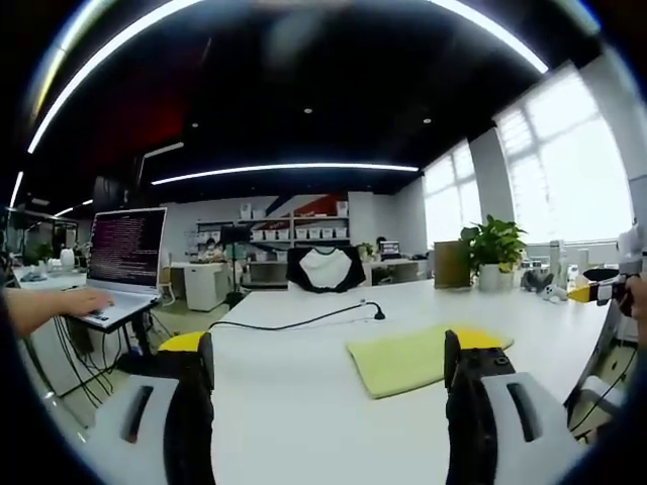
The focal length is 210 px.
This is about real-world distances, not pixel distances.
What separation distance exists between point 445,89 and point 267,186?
15.622 feet

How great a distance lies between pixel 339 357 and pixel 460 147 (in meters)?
3.809

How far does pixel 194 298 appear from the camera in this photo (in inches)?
112.26

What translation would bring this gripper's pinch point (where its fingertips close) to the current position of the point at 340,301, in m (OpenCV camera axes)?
(0.043, 0.226, 0.800)

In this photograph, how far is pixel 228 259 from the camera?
3.928 meters

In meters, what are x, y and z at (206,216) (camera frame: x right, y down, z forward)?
(-3.483, -0.645, 5.203)

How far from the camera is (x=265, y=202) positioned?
5.428 m

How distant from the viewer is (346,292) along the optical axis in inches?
44.29

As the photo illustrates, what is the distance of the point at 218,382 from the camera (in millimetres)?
277

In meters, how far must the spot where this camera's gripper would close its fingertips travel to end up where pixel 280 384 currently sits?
0.281

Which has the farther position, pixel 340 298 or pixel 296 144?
pixel 296 144

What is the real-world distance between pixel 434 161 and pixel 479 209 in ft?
5.228

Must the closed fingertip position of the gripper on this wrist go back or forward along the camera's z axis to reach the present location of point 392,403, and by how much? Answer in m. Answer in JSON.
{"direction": "forward", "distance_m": 0.112}

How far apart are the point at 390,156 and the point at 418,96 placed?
182.6 centimetres

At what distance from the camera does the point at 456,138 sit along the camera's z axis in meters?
2.879

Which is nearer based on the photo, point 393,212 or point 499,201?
point 499,201

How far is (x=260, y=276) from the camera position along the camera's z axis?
16.590 ft

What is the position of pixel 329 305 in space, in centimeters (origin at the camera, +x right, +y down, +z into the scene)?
(-0.9, 27.5, 85.8)

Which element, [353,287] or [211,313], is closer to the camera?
[353,287]

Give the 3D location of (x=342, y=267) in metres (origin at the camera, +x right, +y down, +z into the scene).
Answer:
(0.069, 0.171, 1.315)

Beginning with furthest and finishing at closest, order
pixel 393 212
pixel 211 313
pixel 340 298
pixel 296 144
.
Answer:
pixel 393 212 → pixel 296 144 → pixel 211 313 → pixel 340 298

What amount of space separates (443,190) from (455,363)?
13.950ft

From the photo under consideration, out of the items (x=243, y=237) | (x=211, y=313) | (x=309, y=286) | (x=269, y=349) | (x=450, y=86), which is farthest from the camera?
(x=243, y=237)

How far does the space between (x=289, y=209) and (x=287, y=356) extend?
525.6 centimetres

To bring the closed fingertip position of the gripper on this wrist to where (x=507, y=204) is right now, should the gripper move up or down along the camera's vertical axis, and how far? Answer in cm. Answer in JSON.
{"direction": "up", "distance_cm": 50.5}

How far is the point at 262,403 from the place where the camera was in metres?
0.241

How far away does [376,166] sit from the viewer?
399.0 centimetres
